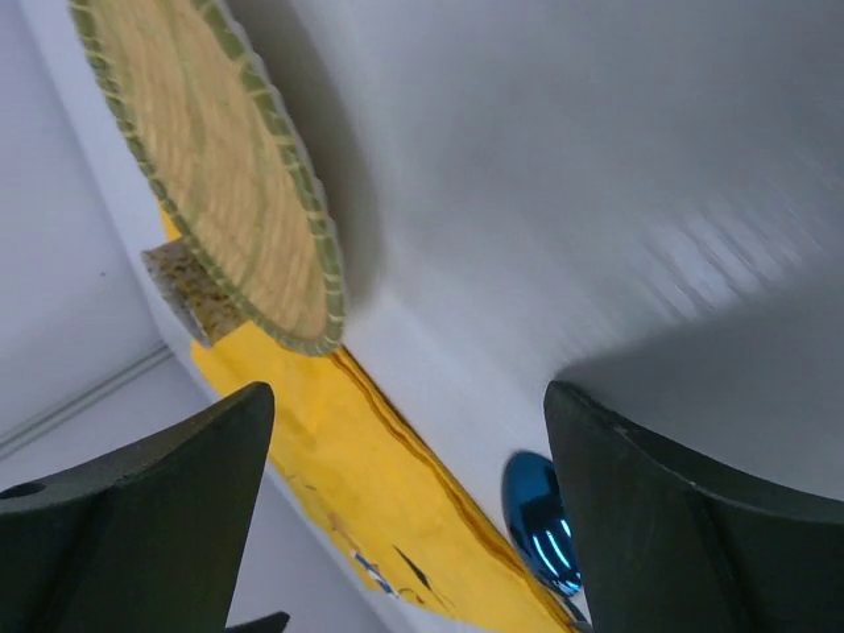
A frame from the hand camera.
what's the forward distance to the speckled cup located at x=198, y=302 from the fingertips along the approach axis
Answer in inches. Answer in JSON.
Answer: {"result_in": 4.6}
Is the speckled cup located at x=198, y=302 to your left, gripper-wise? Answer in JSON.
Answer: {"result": true}
